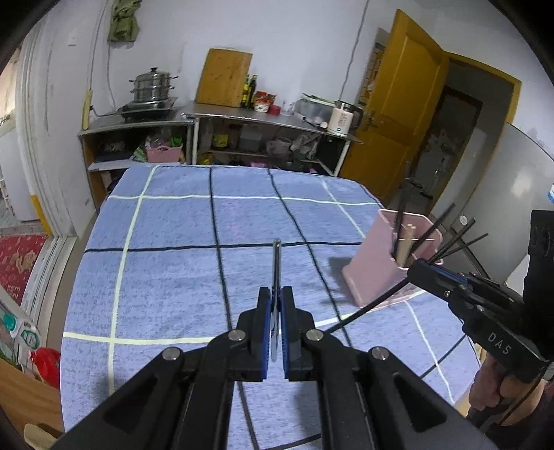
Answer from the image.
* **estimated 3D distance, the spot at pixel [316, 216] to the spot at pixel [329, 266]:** 149 mm
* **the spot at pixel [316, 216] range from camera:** 487 mm
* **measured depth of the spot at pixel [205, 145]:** 1355 mm
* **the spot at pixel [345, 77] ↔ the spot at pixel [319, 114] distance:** 523 mm
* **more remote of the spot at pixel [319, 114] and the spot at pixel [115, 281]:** The spot at pixel [319, 114]
